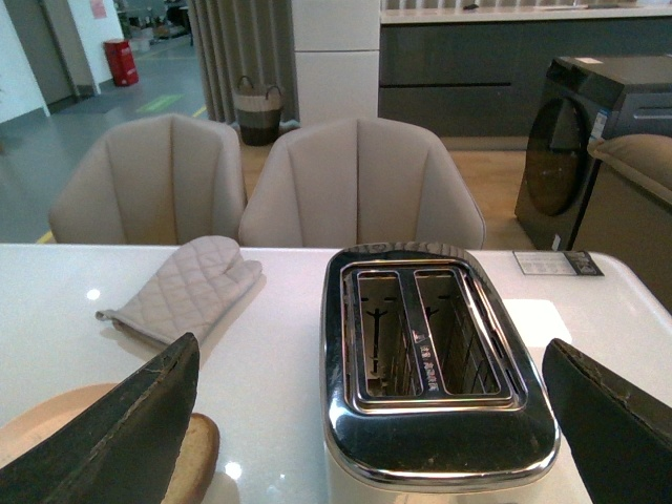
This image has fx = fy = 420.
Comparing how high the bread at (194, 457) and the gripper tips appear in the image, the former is lower.
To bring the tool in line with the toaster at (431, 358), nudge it right.
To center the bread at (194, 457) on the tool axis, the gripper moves 13.8 centimetres to the left and 28.0 centimetres down.
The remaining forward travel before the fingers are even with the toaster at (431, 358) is 14.8 centimetres.
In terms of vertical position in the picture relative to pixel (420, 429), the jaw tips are further up.
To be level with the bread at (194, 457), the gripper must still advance 16.1 centimetres.
